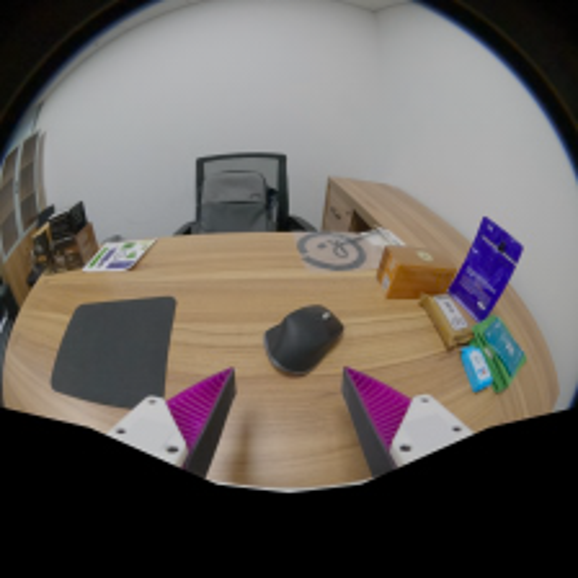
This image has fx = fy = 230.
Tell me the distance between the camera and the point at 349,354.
11.6 inches.
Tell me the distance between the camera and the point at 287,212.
39.3 inches.
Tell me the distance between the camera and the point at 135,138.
41.7 inches.
